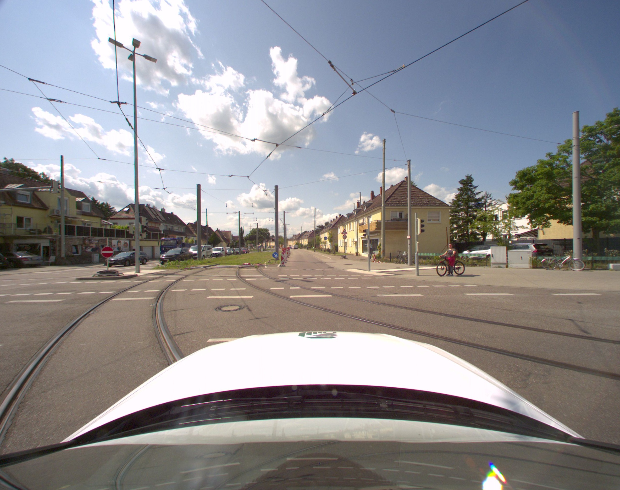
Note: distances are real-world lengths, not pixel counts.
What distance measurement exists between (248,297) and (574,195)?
1844 centimetres

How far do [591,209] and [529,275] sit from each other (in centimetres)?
742

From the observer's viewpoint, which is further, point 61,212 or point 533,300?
point 61,212

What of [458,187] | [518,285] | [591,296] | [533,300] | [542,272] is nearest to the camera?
[533,300]

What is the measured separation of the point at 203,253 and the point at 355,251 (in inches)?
928

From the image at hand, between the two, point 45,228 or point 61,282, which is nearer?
point 61,282

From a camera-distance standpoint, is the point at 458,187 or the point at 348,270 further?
the point at 458,187

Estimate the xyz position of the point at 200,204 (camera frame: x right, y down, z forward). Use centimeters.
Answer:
(-1274, -435, 2599)

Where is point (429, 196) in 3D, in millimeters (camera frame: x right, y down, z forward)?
(14700, -6021, 29722)

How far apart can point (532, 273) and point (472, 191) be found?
36.5m

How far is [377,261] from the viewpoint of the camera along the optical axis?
22787mm

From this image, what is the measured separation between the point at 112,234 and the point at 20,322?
33657mm

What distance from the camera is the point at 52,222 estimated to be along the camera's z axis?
27.8 meters

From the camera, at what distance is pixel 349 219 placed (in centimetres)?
4533

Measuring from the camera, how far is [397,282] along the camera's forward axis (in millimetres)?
10352

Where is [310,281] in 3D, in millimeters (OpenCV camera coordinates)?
(-156, 1697, 10458)

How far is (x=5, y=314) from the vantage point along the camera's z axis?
5.42 metres

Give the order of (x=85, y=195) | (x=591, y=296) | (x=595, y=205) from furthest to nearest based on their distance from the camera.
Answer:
(x=85, y=195) → (x=595, y=205) → (x=591, y=296)

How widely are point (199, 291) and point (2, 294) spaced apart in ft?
21.7

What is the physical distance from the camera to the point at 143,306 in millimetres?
5995

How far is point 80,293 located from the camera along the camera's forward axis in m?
7.93

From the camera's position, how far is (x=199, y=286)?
9.36m

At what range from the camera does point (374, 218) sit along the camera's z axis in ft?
99.7
